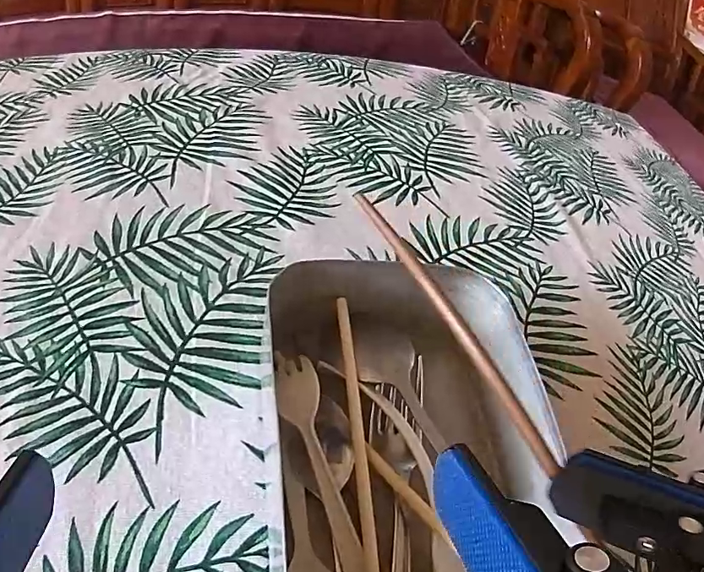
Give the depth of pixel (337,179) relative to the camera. roughly 399 millimeters
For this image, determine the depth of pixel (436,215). roughly 393 millimeters
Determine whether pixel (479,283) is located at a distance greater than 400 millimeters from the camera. no
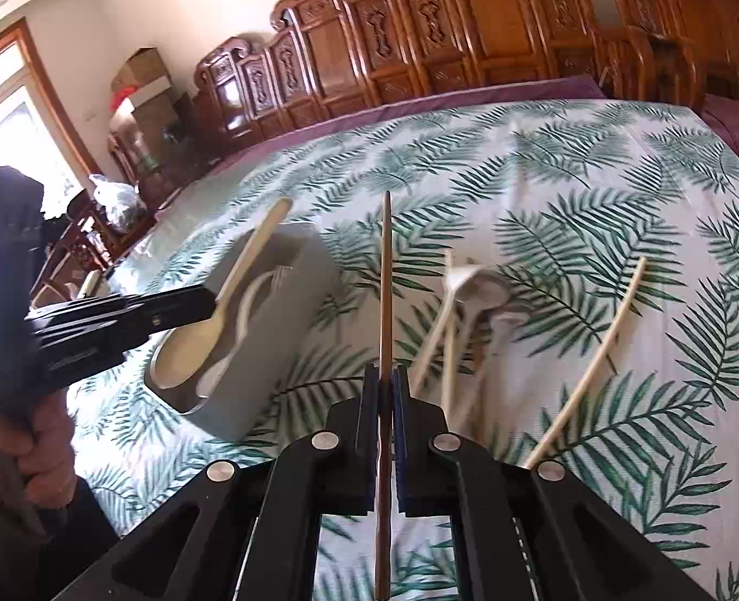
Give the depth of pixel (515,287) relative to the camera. roughly 239 millimeters
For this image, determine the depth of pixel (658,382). roughly 144 millimeters
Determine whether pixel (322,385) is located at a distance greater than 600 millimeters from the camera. no
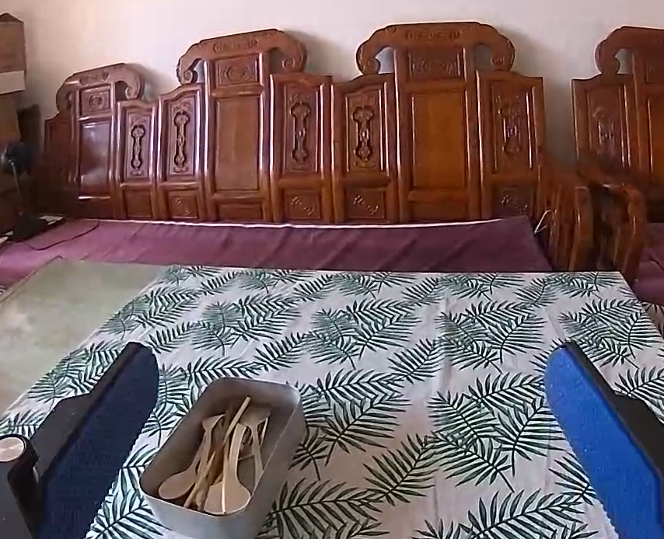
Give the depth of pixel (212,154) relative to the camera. roughly 1702 millimeters
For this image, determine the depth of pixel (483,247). roughly 1287 millimeters
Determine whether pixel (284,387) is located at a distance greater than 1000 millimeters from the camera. no
